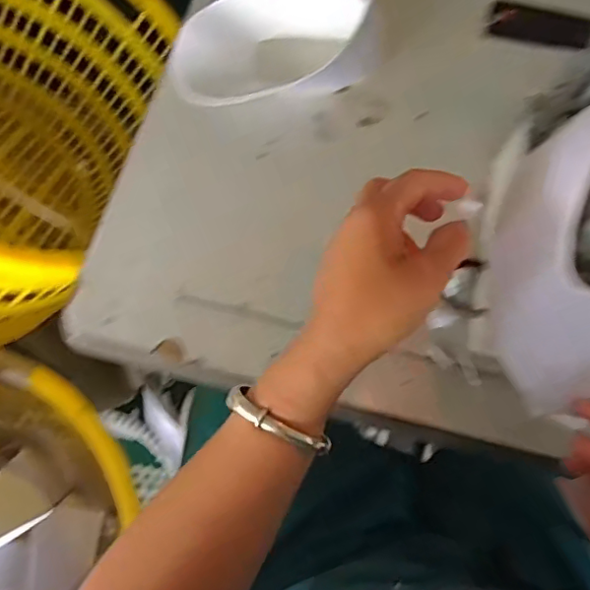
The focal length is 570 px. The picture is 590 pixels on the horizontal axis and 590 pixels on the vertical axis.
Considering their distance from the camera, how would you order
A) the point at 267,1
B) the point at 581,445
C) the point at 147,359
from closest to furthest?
the point at 581,445
the point at 147,359
the point at 267,1

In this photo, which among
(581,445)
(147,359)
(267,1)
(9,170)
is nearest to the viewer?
(581,445)

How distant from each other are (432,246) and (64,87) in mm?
831

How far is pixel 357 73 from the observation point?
1.702 ft

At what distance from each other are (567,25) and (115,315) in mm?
355

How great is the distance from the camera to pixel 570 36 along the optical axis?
38.5cm

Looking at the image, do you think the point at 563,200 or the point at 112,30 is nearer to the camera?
the point at 563,200

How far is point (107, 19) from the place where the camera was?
0.86 m

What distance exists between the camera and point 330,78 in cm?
51.4

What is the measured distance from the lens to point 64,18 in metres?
0.87

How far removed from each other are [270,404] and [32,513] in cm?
33.0

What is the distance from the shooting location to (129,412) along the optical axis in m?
1.12

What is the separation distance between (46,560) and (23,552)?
2.3cm

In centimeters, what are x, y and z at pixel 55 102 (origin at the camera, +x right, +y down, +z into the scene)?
(-40.1, -31.9, 93.5)

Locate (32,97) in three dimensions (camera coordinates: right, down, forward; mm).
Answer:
(-436, -327, 926)

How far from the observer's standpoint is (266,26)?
0.51 meters

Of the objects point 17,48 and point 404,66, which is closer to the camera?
point 404,66

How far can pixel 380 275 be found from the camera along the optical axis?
0.29 meters

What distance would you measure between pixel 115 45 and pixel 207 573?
848 millimetres

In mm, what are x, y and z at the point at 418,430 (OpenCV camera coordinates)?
(87, 98, 410)

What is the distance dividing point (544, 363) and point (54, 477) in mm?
532

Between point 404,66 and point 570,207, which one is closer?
point 570,207

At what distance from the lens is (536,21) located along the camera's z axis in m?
0.39
